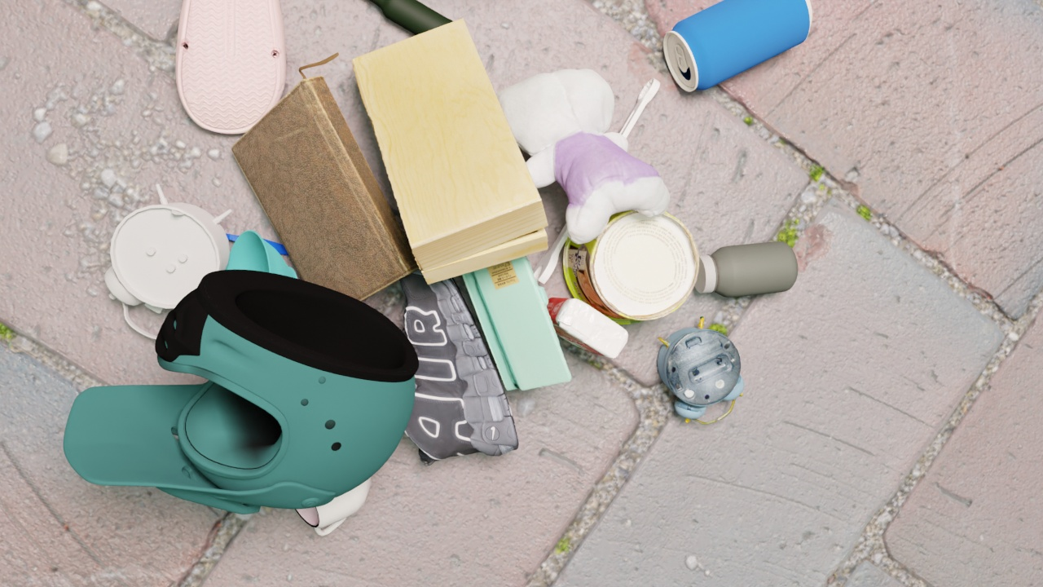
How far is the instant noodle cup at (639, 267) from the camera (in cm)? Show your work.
Edges: (562, 267), (698, 267)
Real span ~ 15.0 cm
Span in pixels = 698 - 562 = 136 px
Focal length ~ 750 px
Depth = focal length * real span / span in pixels = 750 * 15.0 / 136 = 82.7 cm
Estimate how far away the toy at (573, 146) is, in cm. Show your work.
Edges: (515, 83), (600, 234)
Real span ~ 17.9 cm
Span in pixels = sqrt((600 - 515)**2 + (234 - 83)**2) = 173 px
Depth = focal length * real span / span in pixels = 750 * 17.9 / 173 = 77.6 cm
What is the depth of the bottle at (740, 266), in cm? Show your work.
Edges: (697, 275), (798, 264)
Real span ~ 11.6 cm
Span in pixels = sqrt((798 - 697)**2 + (275 - 264)**2) = 102 px
Depth = focal length * real span / span in pixels = 750 * 11.6 / 102 = 85.3 cm
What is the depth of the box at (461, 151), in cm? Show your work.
Edges: (416, 34), (493, 265)
Real span ~ 23.9 cm
Span in pixels = sqrt((493 - 416)**2 + (265 - 34)**2) = 243 px
Depth = focal length * real span / span in pixels = 750 * 23.9 / 243 = 73.8 cm
